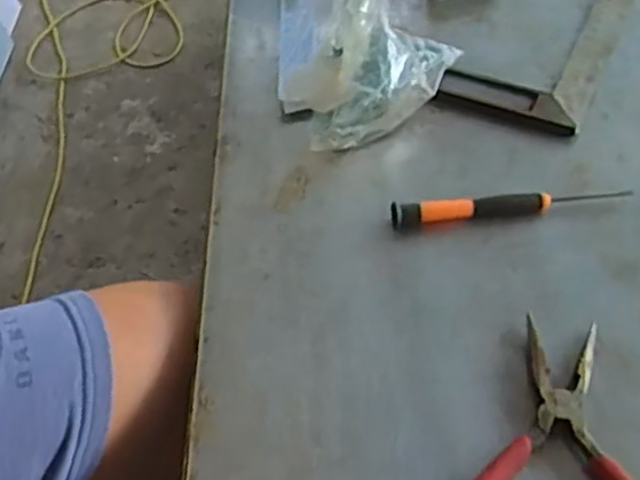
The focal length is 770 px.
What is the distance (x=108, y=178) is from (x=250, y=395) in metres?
1.21

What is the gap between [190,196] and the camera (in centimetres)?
152.6

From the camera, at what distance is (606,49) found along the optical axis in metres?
0.56

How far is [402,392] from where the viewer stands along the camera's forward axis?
0.41 meters

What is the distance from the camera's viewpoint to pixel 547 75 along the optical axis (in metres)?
0.55

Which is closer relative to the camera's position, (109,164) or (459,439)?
(459,439)

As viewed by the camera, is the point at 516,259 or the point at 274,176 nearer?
the point at 516,259

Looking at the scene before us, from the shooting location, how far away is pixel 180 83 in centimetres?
174.9

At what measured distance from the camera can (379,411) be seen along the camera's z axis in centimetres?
40.4

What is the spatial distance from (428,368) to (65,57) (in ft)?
5.37

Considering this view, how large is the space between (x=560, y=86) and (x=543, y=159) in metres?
0.06

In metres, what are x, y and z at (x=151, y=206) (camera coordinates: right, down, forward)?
(-0.329, -0.065, 1.500)

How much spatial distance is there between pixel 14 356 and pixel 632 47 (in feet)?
1.55

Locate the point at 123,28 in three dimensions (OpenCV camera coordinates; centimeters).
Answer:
(-46.9, -50.5, 181.9)

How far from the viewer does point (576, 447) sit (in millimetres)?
380

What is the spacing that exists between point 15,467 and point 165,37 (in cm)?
154.4

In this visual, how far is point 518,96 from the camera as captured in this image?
1.721 ft

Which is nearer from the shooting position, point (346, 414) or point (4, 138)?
point (346, 414)

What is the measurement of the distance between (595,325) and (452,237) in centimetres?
9.8

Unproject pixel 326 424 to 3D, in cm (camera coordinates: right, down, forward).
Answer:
(0.4, 9.6, 40.2)

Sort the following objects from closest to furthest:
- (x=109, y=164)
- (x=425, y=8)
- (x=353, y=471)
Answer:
(x=353, y=471) → (x=425, y=8) → (x=109, y=164)

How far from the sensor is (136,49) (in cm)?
178.4

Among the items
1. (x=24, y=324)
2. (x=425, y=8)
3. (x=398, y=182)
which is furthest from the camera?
(x=425, y=8)
